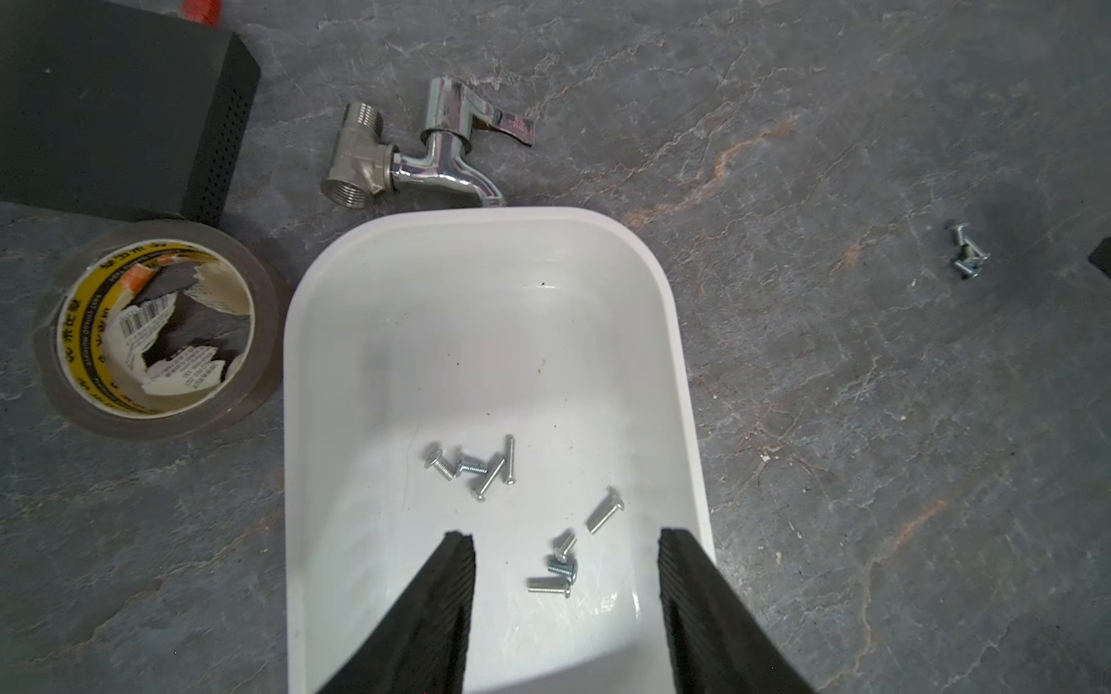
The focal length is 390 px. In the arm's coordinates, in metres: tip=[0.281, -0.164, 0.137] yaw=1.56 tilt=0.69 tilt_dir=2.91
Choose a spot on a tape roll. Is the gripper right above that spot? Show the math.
Tape roll: at (102, 406)
Going straight down, the gripper lands at: (521, 481)
Gap right in the image ≈ -0.190 m
Gap up in the image ≈ 0.037 m
Image right, in the arm's axes = (cos(yaw), sin(yaw)) = (cos(1.56), sin(1.56)) = (0.011, 1.000)
Image up, in the arm's axes = (-sin(yaw), cos(yaw)) = (-1.000, 0.011)
Move = gap right × image right + gap up × image up = -0.190 × (0.011, 1.000) + 0.037 × (-1.000, 0.011) = (-0.039, -0.190) m
New position = tip + move = (0.281, -0.164) + (-0.039, -0.190) = (0.242, -0.354) m
Distance to move = √((-0.039)² + (-0.190)²) = 0.194 m
Lined up (within 0.02 m)? 0.194 ≥ 0.02, so no
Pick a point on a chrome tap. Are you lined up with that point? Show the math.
Chrome tap: at (372, 169)
Going straight down, the gripper lands at: (521, 481)
Gap right in the image ≈ -0.086 m
Gap up in the image ≈ 0.155 m
Image right, in the arm's axes = (cos(yaw), sin(yaw)) = (cos(1.56), sin(1.56)) = (0.011, 1.000)
Image up, in the arm's axes = (-sin(yaw), cos(yaw)) = (-1.000, 0.011)
Move = gap right × image right + gap up × image up = -0.086 × (0.011, 1.000) + 0.155 × (-1.000, 0.011) = (-0.156, -0.084) m
New position = tip + move = (0.281, -0.164) + (-0.156, -0.084) = (0.125, -0.248) m
Distance to move = √((-0.156)² + (-0.084)²) = 0.177 m
Lined up (within 0.02 m)? 0.177 ≥ 0.02, so no
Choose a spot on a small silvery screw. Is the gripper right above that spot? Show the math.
Small silvery screw: at (611, 504)
Going straight down, the gripper lands at: (521, 481)
Gap right in the image ≈ 0.050 m
Gap up in the image ≈ -0.013 m
Image right, in the arm's axes = (cos(yaw), sin(yaw)) = (cos(1.56), sin(1.56)) = (0.011, 1.000)
Image up, in the arm's axes = (-sin(yaw), cos(yaw)) = (-1.000, 0.011)
Move = gap right × image right + gap up × image up = 0.050 × (0.011, 1.000) + (-0.013) × (-1.000, 0.011) = (0.014, 0.050) m
New position = tip + move = (0.281, -0.164) + (0.014, 0.050) = (0.295, -0.114) m
Distance to move = √(0.014² + 0.050²) = 0.052 m
Lined up (within 0.02 m)? 0.052 ≥ 0.02, so no
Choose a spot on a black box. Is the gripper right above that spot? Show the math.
Black box: at (125, 88)
Going straight down, the gripper lands at: (521, 481)
Gap right in the image ≈ -0.201 m
Gap up in the image ≈ 0.182 m
Image right, in the arm's axes = (cos(yaw), sin(yaw)) = (cos(1.56), sin(1.56)) = (0.011, 1.000)
Image up, in the arm's axes = (-sin(yaw), cos(yaw)) = (-1.000, 0.011)
Move = gap right × image right + gap up × image up = -0.201 × (0.011, 1.000) + 0.182 × (-1.000, 0.011) = (-0.184, -0.199) m
New position = tip + move = (0.281, -0.164) + (-0.184, -0.199) = (0.097, -0.363) m
Distance to move = √((-0.184)² + (-0.199)²) = 0.271 m
Lined up (within 0.02 m)? 0.271 ≥ 0.02, so no
